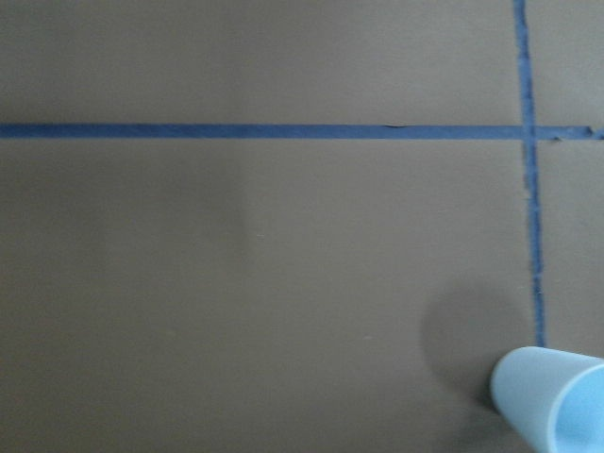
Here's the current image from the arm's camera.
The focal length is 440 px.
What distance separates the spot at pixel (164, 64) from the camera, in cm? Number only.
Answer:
29.6
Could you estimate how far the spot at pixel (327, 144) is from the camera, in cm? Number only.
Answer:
30.4
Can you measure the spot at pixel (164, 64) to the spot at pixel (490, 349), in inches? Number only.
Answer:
11.8
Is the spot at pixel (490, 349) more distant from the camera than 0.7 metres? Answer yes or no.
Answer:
No.
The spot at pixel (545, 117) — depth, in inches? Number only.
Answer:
12.4
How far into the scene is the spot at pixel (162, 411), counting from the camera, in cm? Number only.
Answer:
29.1
